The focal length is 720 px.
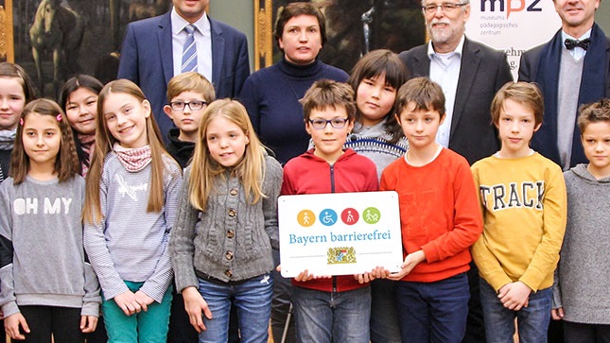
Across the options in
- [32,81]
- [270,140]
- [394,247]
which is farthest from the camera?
[32,81]

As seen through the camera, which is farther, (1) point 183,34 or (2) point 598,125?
(1) point 183,34

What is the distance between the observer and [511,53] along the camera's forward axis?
7478 mm

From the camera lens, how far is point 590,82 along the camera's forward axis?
3626 mm

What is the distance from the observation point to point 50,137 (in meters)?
3.23

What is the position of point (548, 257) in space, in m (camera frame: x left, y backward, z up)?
(-1.07, -3.18, -0.38)

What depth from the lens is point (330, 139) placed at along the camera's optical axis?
314cm

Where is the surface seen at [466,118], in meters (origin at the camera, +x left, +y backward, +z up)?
(-0.81, -3.61, 0.27)

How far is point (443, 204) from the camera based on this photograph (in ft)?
10.3

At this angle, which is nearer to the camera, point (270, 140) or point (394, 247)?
point (394, 247)

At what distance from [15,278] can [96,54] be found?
461cm

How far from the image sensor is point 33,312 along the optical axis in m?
3.21

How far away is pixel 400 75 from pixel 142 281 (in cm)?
150

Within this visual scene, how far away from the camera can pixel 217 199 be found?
3111 millimetres

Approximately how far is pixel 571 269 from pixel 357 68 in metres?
1.36

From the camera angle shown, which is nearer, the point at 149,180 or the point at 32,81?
the point at 149,180

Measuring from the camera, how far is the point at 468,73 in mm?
3636

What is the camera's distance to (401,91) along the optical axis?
322cm

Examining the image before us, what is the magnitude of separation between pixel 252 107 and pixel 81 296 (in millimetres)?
1268

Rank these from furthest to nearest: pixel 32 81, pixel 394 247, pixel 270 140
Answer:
pixel 32 81 → pixel 270 140 → pixel 394 247

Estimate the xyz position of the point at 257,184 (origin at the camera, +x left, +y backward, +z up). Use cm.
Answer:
(20, -313, -6)

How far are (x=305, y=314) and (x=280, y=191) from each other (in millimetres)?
551

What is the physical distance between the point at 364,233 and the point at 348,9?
17.1 feet
